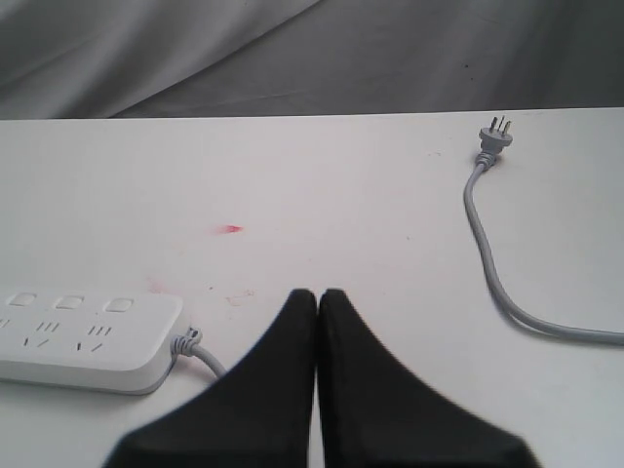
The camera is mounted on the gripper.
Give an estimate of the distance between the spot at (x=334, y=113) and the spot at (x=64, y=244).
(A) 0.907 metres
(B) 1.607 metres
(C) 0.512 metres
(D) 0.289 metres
A
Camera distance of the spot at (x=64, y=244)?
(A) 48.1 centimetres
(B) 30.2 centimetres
A
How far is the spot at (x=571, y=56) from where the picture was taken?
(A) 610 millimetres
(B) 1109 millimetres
B
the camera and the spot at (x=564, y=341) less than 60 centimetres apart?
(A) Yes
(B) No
A
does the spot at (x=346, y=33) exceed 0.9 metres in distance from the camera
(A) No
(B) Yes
B
